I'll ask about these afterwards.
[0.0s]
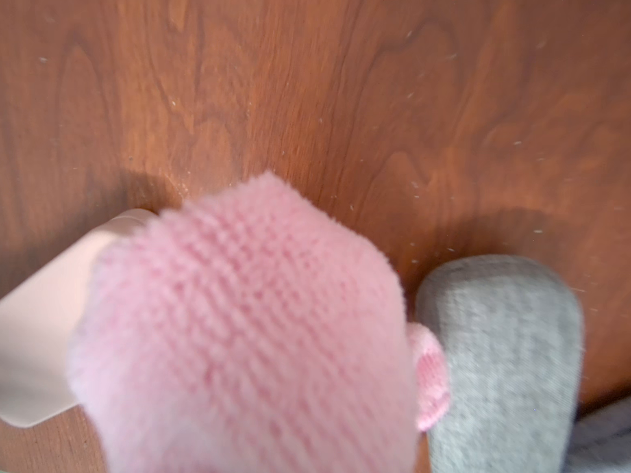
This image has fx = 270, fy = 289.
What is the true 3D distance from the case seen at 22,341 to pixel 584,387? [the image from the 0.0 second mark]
312mm
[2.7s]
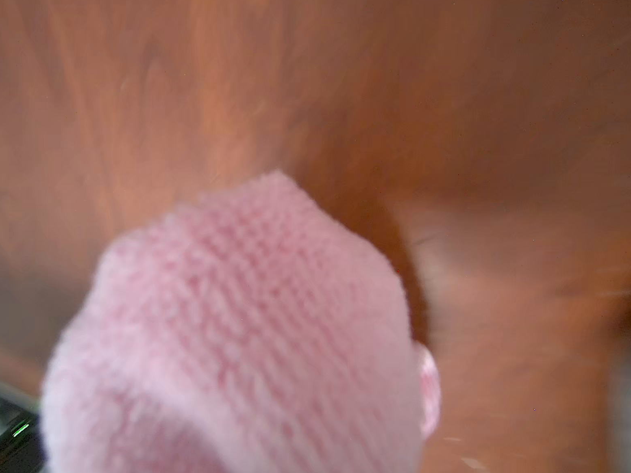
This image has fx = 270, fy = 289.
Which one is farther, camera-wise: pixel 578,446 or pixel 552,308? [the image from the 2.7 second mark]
Pixel 578,446
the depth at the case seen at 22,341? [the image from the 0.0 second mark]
135mm
